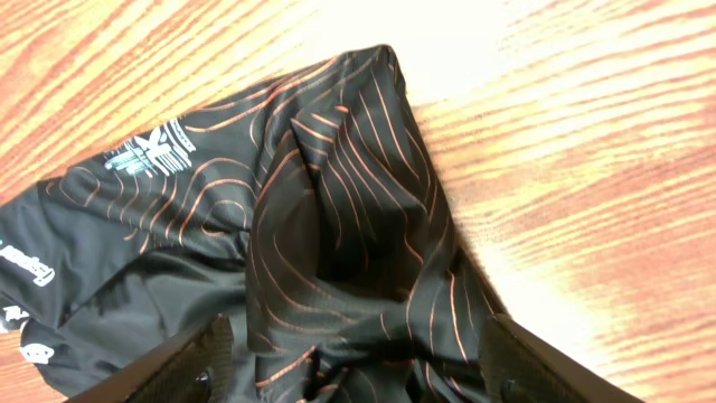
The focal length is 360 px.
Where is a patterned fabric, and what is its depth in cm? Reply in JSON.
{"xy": [262, 214], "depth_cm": 20.2}
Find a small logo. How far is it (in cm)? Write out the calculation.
Position in the image: (152, 155)
Edge pixels: (140, 136), (157, 173)
Size in the image = √((157 - 140)² + (173 - 136)²) = 41 px
Physical size ≈ 2.5 cm
Distance = focal length · physical size / size in the image = 360 · 2.5 / 41 = 22.0 cm
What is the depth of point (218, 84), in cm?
21.0
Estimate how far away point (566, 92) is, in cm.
17.9
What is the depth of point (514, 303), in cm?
21.1
